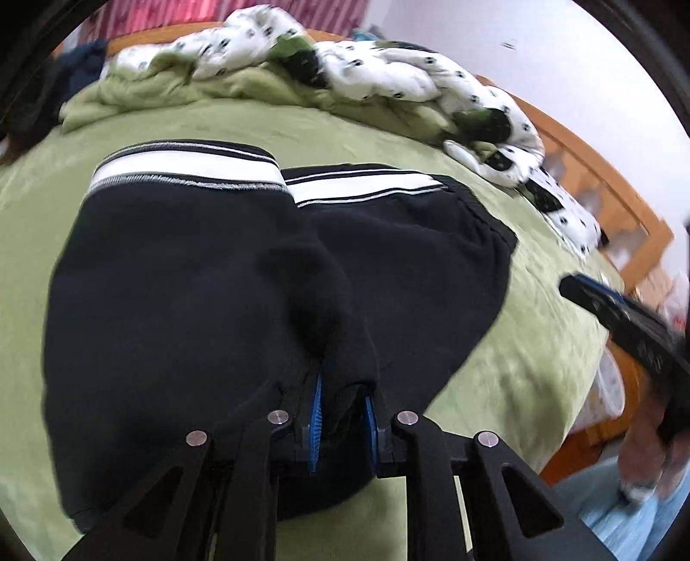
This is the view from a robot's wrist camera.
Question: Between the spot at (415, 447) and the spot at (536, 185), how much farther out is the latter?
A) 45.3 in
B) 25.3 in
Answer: B

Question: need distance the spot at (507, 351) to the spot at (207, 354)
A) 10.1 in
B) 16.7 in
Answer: A

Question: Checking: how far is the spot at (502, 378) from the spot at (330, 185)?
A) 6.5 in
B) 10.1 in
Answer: B

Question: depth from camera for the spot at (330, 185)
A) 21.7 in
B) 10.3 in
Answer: B

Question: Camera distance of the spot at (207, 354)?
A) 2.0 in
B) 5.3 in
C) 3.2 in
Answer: B

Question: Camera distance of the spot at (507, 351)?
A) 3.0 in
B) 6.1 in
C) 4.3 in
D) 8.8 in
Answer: D

